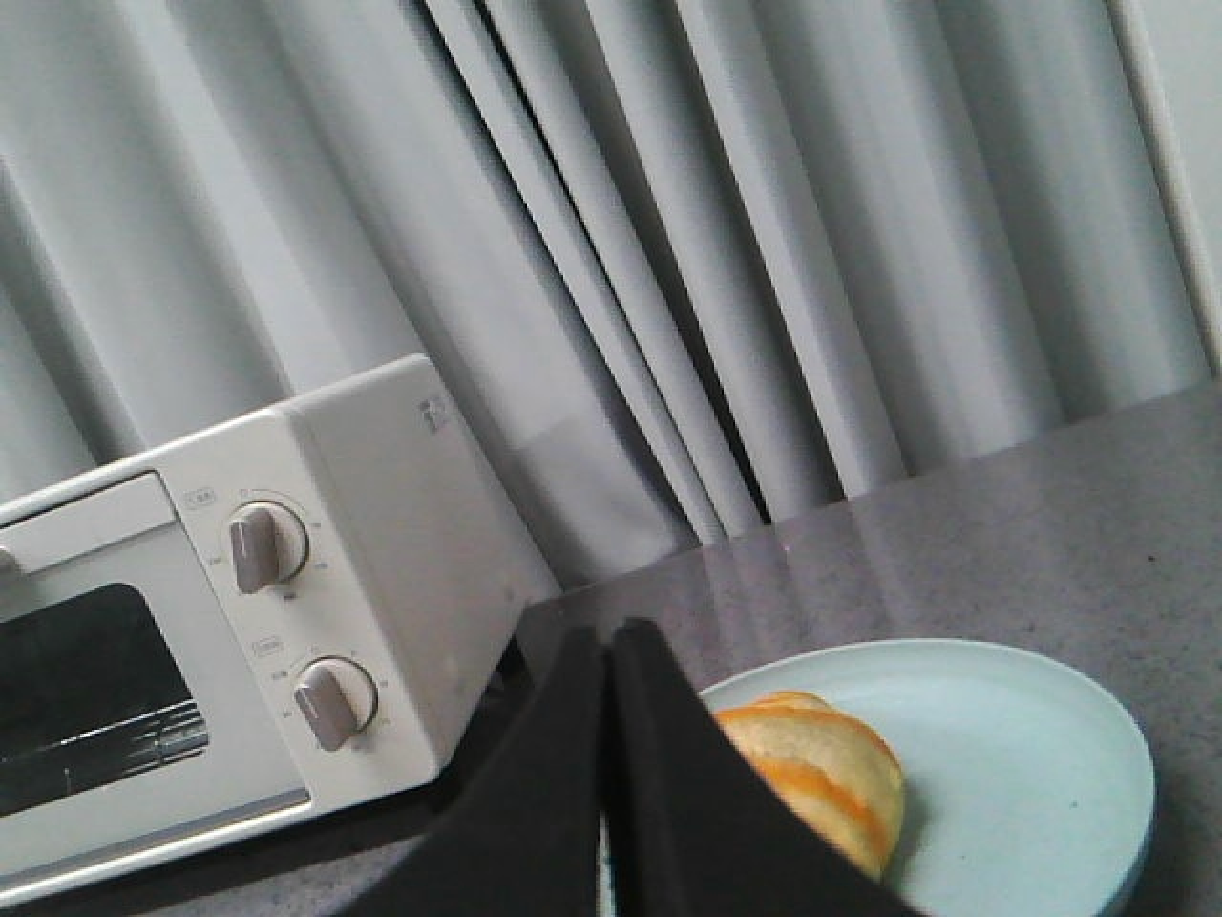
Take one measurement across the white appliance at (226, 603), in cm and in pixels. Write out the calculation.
Real span ≈ 17.6 cm
Edge pixels: (170, 444), (303, 818)
Span in pixels = √((303 - 170)² + (818 - 444)²) = 397 px
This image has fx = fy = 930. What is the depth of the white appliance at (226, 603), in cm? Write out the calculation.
Distance from the camera = focal length · real span / span in pixels = 930 · 17.6 / 397 = 41.2 cm
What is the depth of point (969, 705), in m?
0.350
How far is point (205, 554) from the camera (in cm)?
41.0
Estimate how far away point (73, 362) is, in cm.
74.9
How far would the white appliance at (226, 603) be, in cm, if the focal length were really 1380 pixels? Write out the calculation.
Distance from the camera = focal length · real span / span in pixels = 1380 · 17.6 / 397 = 61.2 cm
